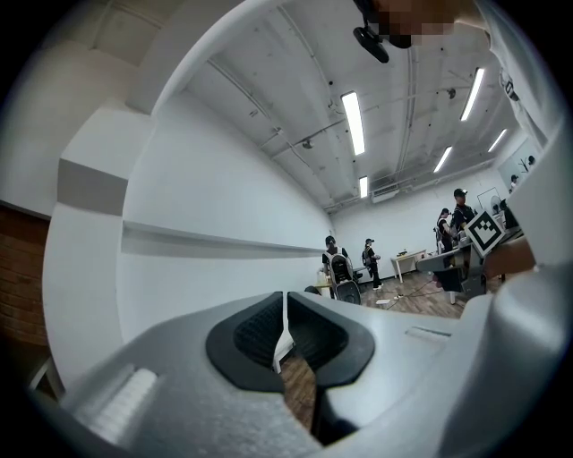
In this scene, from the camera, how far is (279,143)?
6.787 feet

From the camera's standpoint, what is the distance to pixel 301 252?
254.7cm

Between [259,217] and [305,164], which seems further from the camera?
[305,164]

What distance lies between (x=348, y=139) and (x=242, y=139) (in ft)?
7.188

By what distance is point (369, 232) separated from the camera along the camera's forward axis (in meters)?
4.781

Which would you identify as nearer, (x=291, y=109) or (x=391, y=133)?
(x=291, y=109)

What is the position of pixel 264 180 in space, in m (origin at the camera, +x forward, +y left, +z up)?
(1.889, 0.321, 0.671)

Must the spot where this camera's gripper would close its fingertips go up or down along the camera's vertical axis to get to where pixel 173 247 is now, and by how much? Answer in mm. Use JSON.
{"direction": "down", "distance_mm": 99}

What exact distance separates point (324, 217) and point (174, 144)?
4.470m

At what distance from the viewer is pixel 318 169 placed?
3.180 meters

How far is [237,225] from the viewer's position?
1204 mm

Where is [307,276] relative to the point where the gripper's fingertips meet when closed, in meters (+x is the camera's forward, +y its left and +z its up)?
(2.362, -0.391, -0.917)

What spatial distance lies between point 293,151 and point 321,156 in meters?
0.943

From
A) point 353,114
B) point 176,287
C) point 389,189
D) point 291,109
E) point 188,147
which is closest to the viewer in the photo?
point 176,287

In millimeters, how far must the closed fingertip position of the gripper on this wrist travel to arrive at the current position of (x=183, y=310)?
1086

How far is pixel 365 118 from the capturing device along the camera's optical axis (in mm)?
2009

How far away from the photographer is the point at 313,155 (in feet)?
8.935

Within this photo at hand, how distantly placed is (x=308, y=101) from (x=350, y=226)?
467.6 cm

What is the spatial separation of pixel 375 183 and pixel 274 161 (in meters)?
3.913

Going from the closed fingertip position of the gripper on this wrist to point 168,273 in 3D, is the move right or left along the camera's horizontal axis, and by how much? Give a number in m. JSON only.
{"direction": "left", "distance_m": 0.812}

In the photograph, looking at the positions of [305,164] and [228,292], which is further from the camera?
[305,164]

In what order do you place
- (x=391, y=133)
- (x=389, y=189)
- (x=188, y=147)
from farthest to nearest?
(x=389, y=189) > (x=391, y=133) > (x=188, y=147)

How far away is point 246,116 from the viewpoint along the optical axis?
1515mm

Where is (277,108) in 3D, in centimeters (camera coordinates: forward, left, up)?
(165.9, 13.1, 178.6)

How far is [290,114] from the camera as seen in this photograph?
178.5 centimetres

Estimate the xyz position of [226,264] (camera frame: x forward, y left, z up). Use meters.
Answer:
(1.147, 0.553, -0.348)

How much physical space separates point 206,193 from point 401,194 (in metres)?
6.281
